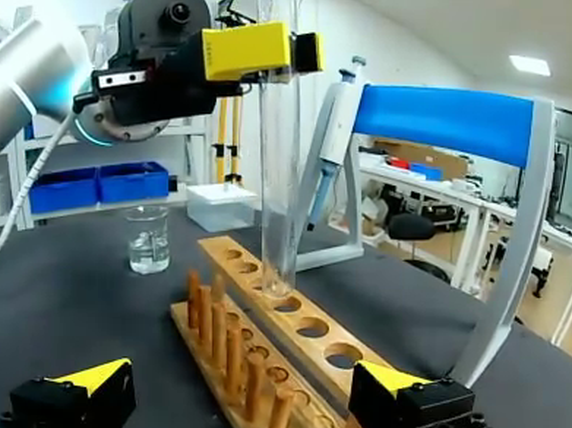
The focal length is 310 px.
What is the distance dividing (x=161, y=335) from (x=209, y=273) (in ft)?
0.469

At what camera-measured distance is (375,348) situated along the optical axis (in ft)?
0.931

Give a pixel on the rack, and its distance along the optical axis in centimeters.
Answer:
[277,354], 24.7 centimeters

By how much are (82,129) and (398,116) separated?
326mm

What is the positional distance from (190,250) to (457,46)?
486.7cm

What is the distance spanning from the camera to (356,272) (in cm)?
45.3

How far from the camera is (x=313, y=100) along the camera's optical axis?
287.6 cm

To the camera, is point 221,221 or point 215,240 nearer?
point 215,240

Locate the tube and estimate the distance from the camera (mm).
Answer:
[280, 104], 148 mm

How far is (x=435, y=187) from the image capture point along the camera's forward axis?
171.8 cm

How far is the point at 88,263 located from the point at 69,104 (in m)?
0.280

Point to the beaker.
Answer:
[147, 237]

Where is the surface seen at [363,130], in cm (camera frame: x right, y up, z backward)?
(9.5, 10.3, -36.0)

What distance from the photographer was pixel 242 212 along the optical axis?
599mm

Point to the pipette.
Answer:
(335, 135)

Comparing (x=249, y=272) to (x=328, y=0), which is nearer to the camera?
(x=249, y=272)

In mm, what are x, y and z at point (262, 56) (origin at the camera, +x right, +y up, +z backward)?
(-8, 69, -122)

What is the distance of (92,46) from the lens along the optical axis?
1.291m

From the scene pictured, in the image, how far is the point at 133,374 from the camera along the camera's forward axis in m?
0.214

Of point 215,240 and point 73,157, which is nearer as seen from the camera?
point 215,240

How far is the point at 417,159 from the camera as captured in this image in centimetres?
308.6
